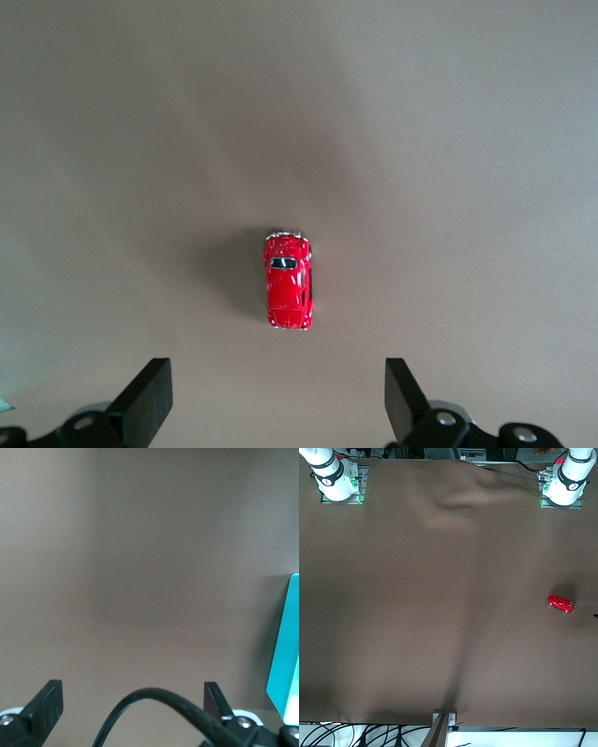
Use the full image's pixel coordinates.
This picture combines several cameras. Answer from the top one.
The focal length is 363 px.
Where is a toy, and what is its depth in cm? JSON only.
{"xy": [288, 281], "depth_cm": 34.2}
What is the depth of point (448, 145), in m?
0.30
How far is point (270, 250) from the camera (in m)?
0.34
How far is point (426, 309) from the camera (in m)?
0.37
